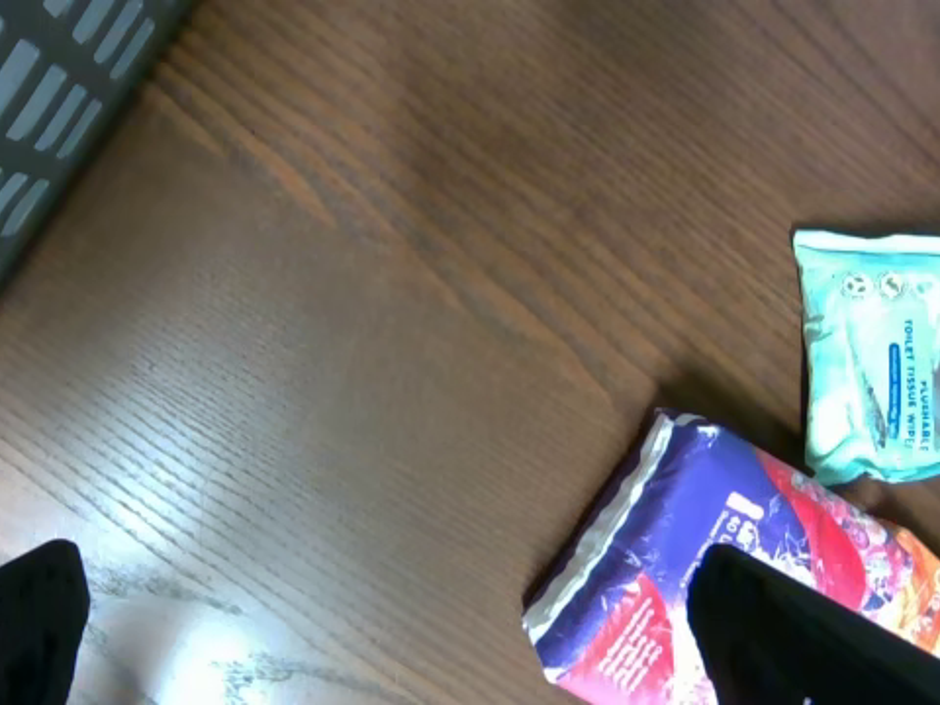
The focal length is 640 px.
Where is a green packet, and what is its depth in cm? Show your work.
Location: (892, 286)
Edge pixels: (885, 479), (898, 235)
Apparent size = sqrt((898 - 885)^2 + (479 - 235)^2) = 244 px
Real size ≈ 11.6 cm
Depth = focal length * real size / apparent size = 640 * 11.6 / 244 = 30.4 cm
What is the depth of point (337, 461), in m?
0.310
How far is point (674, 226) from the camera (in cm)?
31.1
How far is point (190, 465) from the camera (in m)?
0.304
